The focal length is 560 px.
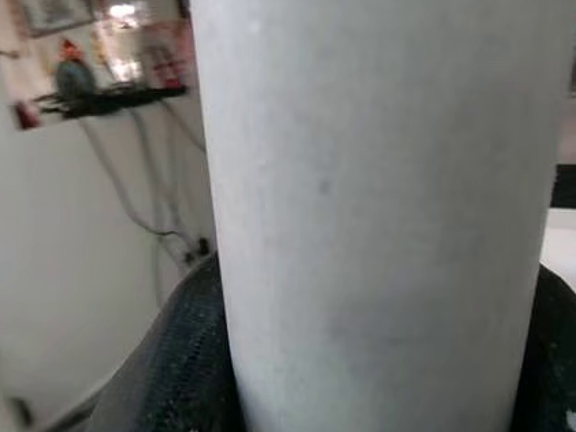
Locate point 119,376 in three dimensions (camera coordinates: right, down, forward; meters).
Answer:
(-0.019, 0.018, 0.063)

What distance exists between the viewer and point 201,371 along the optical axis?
0.203ft

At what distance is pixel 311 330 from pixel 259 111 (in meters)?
0.022

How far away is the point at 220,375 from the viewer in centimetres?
6.3

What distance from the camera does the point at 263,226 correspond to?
5.6cm

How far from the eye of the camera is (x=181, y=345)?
2.51 inches

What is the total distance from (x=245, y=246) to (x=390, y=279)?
1.5 centimetres

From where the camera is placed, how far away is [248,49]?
53 mm

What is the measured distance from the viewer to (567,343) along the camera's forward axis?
0.063 m

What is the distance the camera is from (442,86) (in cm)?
5.0

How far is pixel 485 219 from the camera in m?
0.053

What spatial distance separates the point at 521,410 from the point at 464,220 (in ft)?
0.095

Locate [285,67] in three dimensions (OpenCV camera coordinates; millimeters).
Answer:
(0, -14, 52)

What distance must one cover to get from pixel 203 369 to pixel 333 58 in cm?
3.6

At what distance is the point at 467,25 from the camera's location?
0.050 metres

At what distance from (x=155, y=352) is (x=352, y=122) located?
0.112 feet

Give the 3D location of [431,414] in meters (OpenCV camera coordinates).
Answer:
(0.015, 0.021, 0.058)
